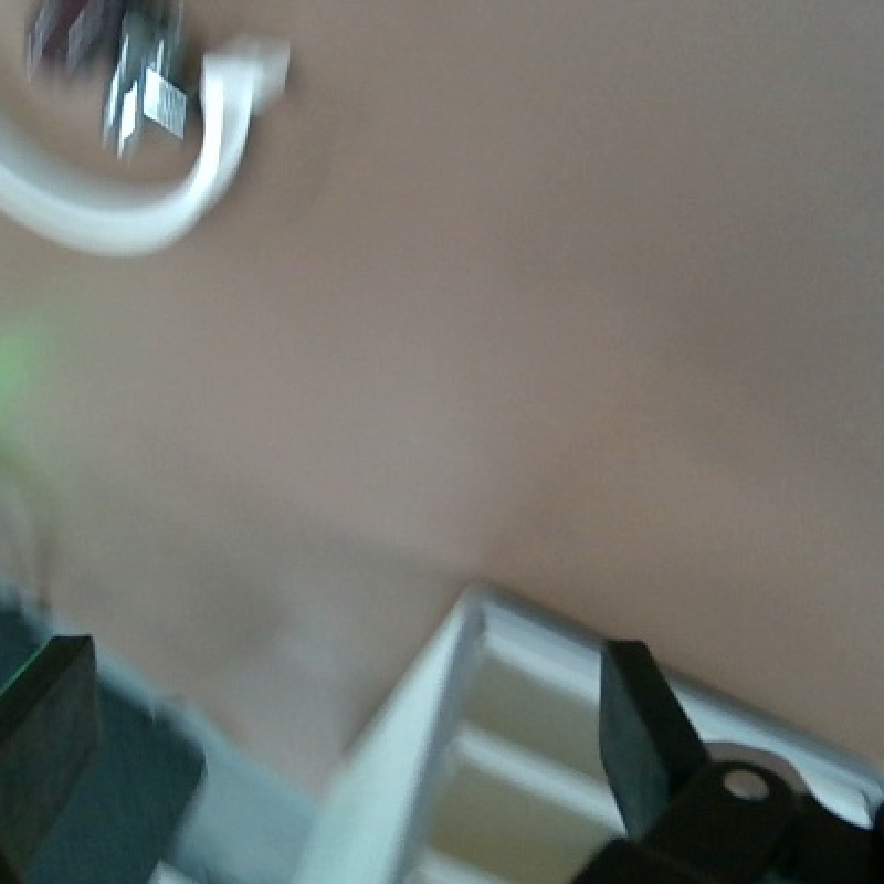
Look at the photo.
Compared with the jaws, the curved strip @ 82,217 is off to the left.
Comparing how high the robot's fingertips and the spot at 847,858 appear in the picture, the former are higher.
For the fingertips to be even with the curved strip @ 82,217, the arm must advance 245mm.
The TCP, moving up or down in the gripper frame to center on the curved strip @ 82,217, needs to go 109mm up.
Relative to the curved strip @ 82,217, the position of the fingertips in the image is lower.
